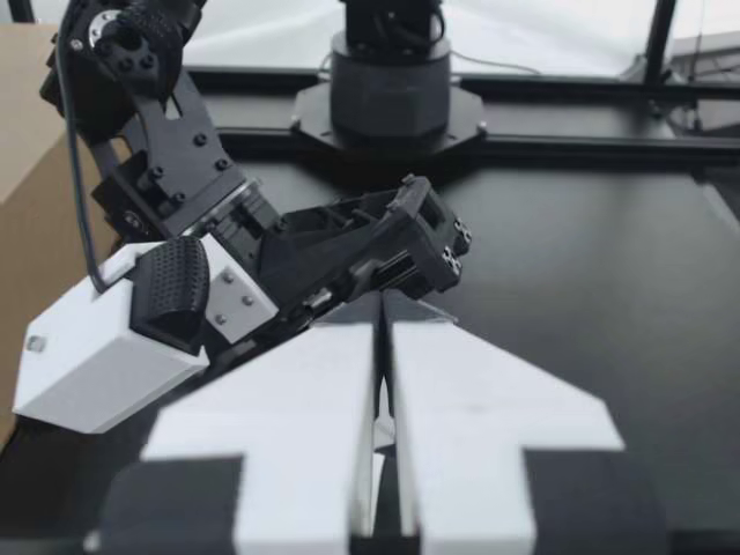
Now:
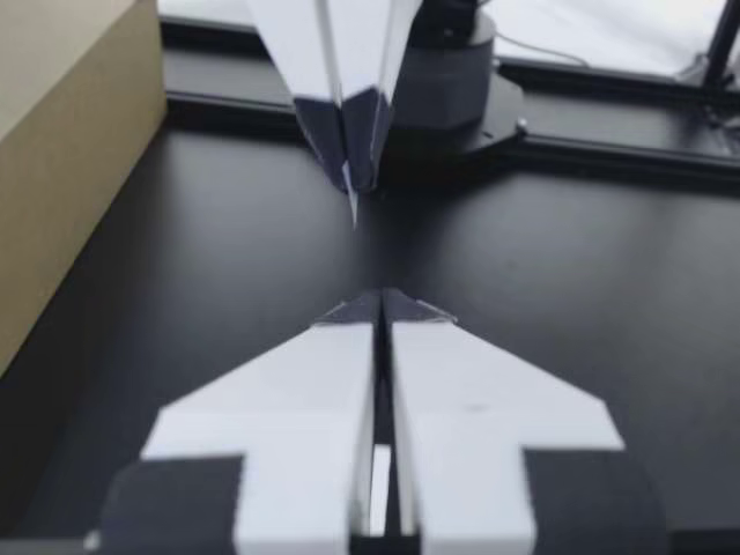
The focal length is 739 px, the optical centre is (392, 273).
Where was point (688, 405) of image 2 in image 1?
[646, 341]
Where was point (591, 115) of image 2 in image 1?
[546, 115]
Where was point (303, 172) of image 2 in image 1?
[291, 185]
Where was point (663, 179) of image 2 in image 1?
[613, 163]
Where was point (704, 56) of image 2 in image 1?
[642, 56]
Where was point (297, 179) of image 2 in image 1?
[287, 191]
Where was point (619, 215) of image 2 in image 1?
[576, 196]
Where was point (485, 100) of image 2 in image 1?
[447, 108]
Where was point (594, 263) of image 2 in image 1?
[556, 236]
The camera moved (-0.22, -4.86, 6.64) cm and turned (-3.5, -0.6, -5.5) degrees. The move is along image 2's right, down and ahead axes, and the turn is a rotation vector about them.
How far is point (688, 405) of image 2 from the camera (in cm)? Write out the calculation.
Match in image 1: (646, 341)
Lens distortion: small
With the camera's turn undone = (646, 341) rotated by (3.5, 0.6, 5.5) degrees = (648, 320)
Shift in y = 320 - 405 = -85 px
Pixels from centre = 320 - 273 = 47 px
Depth = (focal length × move down - pixels from centre × move ahead) / shift = (739 × (-4.86) - 47 × 6.64) / (-85) = (-3591.54 - 312.08) / (-85) = -3903.62 / (-85) = 45.9 cm
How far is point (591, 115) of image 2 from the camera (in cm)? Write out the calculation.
Match in image 1: (546, 115)
Lens distortion: small
With the camera's turn undone = (546, 115) rotated by (3.5, 0.6, 5.5) degrees = (573, 83)
Shift in y = 83 - 115 = -32 px
Pixels from centre = 83 - 273 = -190 px
Depth = (focal length × move down - pixels from centre × move ahead) / shift = (739 × (-4.86) - (-190) × 6.64) / (-32) = (-3591.54 - (-1261.6)) / (-32) = -2329.94 / (-32) = 72.8 cm
